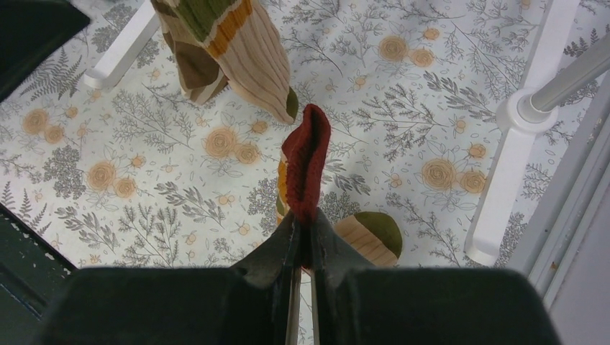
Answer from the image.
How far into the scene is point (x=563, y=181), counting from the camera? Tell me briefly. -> In camera coordinates, point (x=563, y=181) has a depth of 36.2 cm.
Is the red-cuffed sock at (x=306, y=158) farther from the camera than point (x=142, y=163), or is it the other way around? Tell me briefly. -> For the red-cuffed sock at (x=306, y=158) versus point (x=142, y=163), the deeper object is point (x=142, y=163).
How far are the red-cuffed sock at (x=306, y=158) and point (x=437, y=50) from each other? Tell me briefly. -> A straight line from the red-cuffed sock at (x=306, y=158) to point (x=437, y=50) would be 36.6 cm long.
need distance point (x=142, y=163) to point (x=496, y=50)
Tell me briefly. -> A string stretched from point (x=142, y=163) to point (x=496, y=50) would measure 49.5 cm.
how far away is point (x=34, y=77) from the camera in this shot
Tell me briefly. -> Relative to the camera, point (x=34, y=77) sits at a depth of 47.4 cm.
